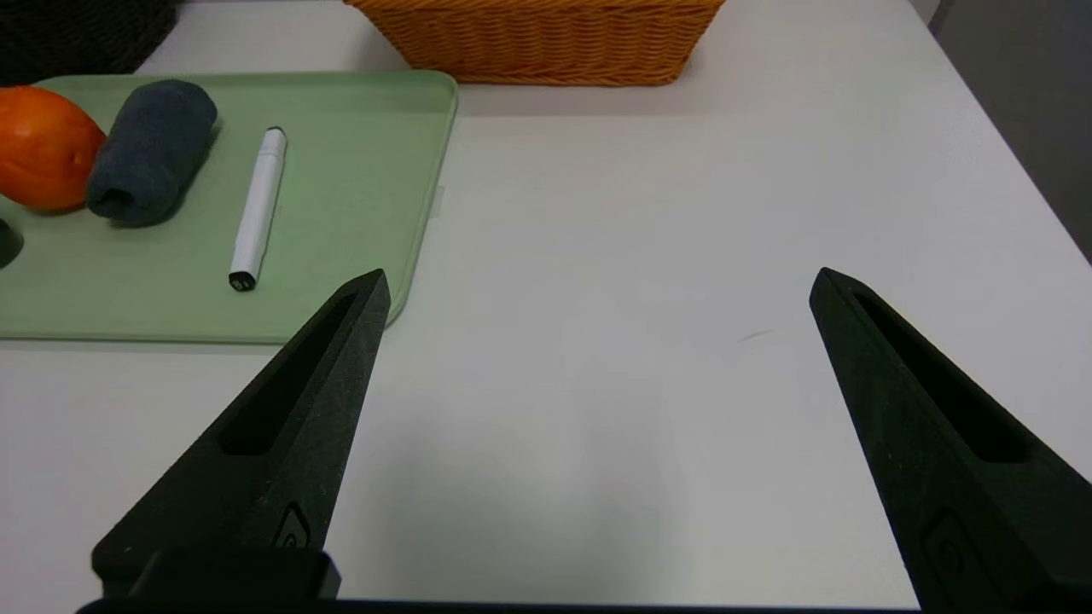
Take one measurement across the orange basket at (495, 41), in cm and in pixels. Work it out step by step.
Actual span ≈ 23.0 cm
Edge pixels: (392, 43), (695, 43)
Apparent span = 695 - 392 = 303 px
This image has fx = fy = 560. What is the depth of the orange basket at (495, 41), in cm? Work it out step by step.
Distance = focal length × actual span / apparent span = 560 × 23.0 / 303 = 42.5 cm
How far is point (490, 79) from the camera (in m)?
0.455
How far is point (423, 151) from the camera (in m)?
0.404
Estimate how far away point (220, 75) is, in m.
0.464
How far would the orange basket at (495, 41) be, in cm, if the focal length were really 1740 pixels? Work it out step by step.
Distance = focal length × actual span / apparent span = 1740 × 23.0 / 303 = 132.1 cm
